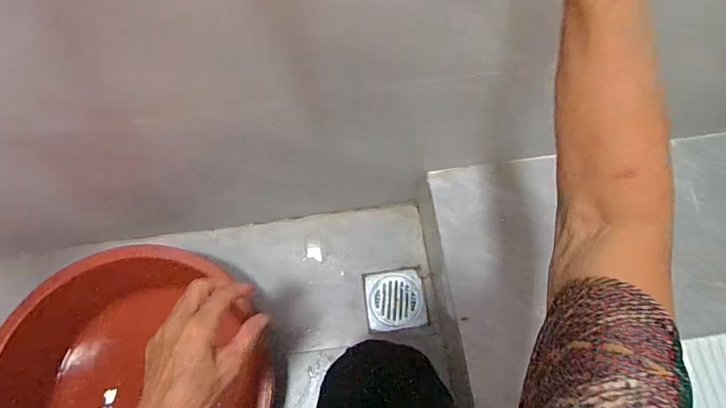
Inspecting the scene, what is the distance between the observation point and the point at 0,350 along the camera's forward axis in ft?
2.023

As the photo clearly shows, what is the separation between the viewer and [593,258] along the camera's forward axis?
28.3 cm

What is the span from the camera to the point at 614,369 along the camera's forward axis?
0.223m

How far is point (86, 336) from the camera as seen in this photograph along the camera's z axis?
705 mm

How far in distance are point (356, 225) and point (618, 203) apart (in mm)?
553

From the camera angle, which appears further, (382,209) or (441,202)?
(382,209)

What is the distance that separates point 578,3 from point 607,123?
72 mm

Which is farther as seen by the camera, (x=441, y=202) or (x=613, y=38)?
(x=441, y=202)

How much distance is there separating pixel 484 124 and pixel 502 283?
9.02 inches

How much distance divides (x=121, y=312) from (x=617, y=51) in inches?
30.35

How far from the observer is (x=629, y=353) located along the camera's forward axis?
226mm

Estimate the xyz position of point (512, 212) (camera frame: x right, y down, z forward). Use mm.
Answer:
(212, 12, 643)

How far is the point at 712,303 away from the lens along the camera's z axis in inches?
26.55

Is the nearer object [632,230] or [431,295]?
[632,230]

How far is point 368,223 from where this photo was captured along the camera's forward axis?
2.620 feet

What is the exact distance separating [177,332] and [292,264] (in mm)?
420

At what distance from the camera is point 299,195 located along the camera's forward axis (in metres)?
0.767

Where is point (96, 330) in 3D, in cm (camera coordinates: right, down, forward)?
(-42.0, 20.0, 71.4)

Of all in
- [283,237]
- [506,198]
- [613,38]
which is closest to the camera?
[613,38]

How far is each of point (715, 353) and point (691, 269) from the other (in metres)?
0.377

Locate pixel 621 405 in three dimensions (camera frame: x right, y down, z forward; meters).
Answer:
(0.120, 0.094, 0.211)

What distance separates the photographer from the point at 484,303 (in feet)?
2.155

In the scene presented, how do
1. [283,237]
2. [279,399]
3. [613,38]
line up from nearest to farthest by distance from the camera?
[613,38] → [279,399] → [283,237]
